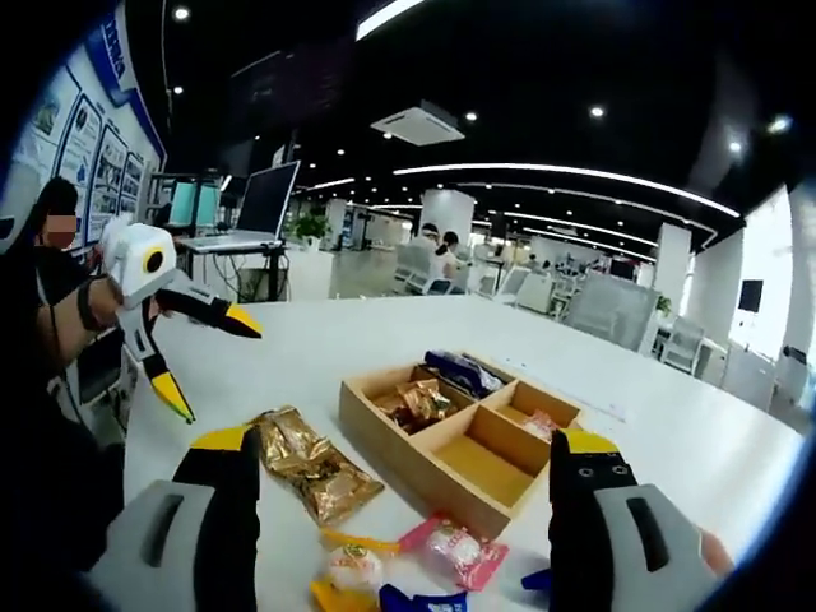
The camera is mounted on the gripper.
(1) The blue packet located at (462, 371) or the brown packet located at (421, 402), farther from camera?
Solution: The blue packet
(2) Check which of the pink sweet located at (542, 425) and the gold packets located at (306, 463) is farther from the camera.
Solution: The pink sweet
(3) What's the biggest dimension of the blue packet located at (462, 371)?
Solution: 0.087 m
